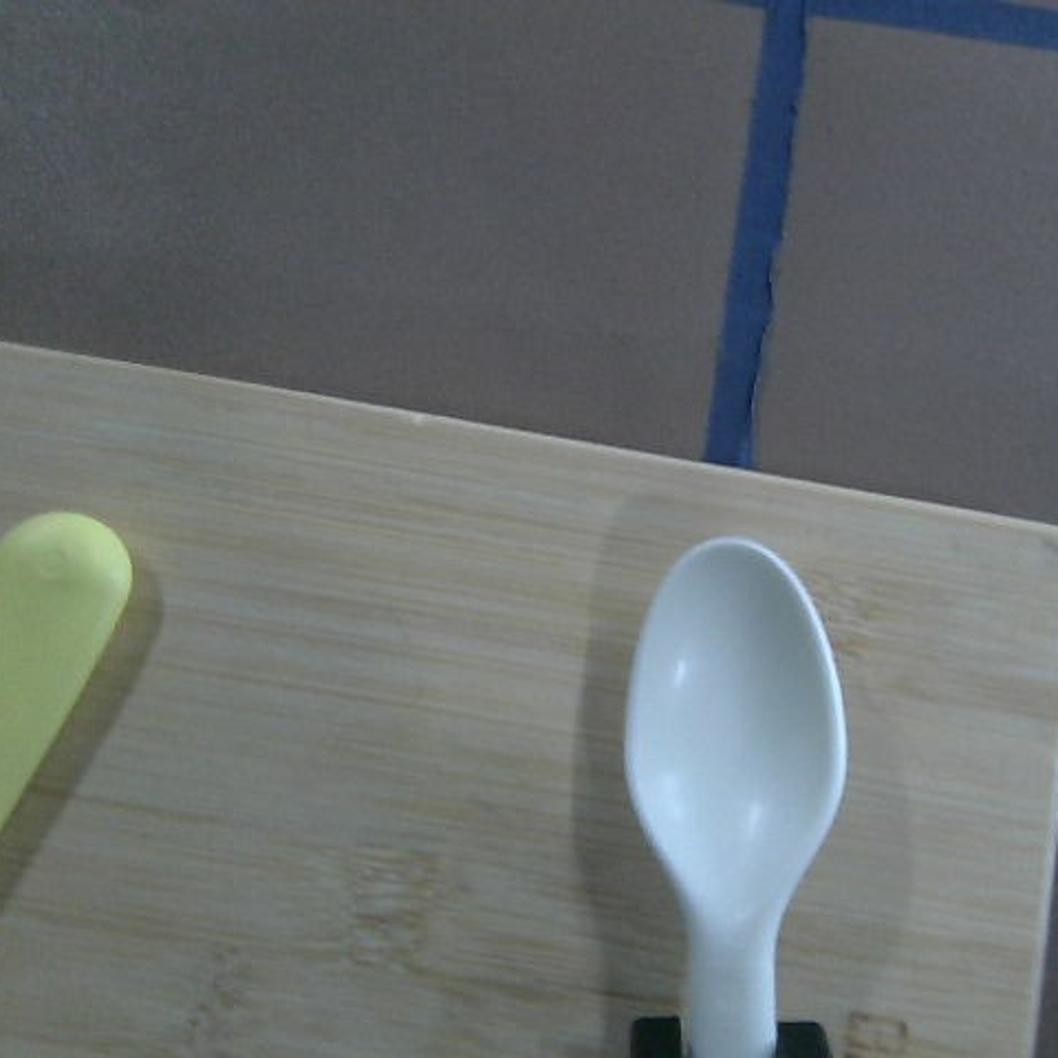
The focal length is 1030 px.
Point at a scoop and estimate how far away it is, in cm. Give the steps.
Location: (735, 741)
Edge pixels: (631, 797), (840, 797)
Size in the image = 840 − 631 = 209 px
Physical size ≈ 3.2 cm
Depth = focal length × physical size / size in the image = 1030 × 3.2 / 209 = 15.8 cm
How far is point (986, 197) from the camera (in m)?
0.210
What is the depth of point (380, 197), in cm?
20.5
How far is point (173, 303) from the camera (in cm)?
19.8
